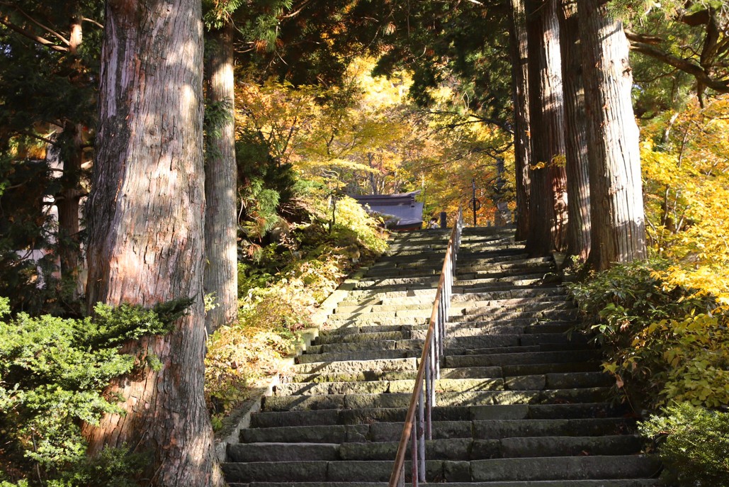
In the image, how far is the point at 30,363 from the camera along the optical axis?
5145 millimetres

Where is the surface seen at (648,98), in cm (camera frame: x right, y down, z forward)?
(511, -261, 1426)

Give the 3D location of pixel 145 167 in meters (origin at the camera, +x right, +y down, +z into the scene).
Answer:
(-1.66, -0.58, 6.07)

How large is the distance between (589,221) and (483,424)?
15.2 feet

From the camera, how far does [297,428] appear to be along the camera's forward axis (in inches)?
299

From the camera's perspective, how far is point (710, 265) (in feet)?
22.1

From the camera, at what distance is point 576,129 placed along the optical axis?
36.3 feet

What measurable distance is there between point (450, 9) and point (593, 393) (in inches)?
363

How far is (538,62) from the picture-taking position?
13214mm

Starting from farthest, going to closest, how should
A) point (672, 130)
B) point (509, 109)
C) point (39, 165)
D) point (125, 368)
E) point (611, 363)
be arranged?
1. point (509, 109)
2. point (672, 130)
3. point (39, 165)
4. point (611, 363)
5. point (125, 368)

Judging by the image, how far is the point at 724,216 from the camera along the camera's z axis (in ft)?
23.6

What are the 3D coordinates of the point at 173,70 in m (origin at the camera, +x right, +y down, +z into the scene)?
(-1.51, -1.37, 6.30)

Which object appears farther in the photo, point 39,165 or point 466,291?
point 466,291

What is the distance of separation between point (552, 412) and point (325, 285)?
17.3ft

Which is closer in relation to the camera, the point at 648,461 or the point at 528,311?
the point at 648,461

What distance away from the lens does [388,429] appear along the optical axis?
24.2 ft

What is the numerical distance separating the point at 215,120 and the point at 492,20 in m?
7.51

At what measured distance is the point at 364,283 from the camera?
42.4ft

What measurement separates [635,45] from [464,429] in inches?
242

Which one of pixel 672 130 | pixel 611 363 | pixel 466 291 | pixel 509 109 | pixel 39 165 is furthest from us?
pixel 509 109

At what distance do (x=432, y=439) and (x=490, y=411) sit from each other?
645 mm

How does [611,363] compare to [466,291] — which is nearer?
[611,363]

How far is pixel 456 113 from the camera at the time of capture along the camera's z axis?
21840 mm
